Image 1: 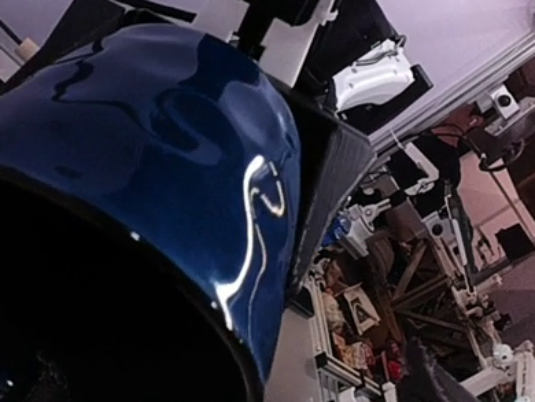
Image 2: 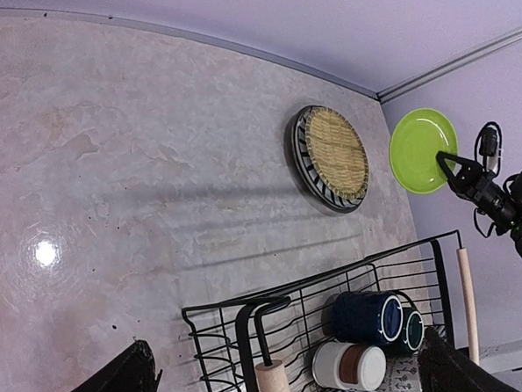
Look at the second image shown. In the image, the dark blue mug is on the right.
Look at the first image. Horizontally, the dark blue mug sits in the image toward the left.
